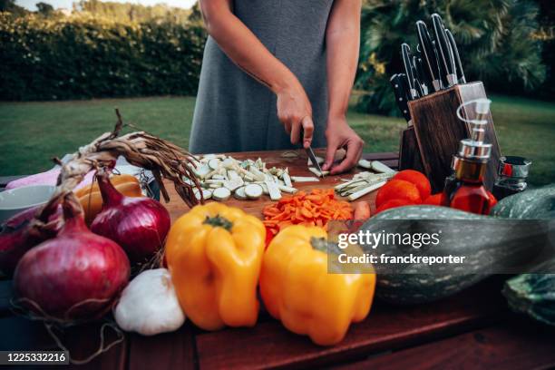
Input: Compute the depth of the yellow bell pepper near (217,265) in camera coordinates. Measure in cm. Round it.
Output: about 45 cm
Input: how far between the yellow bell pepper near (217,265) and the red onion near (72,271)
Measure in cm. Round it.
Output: about 12 cm
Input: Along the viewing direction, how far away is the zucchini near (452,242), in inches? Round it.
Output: about 19 in
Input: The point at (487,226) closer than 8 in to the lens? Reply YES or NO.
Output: NO
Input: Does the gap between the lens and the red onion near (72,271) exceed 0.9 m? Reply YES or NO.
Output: NO
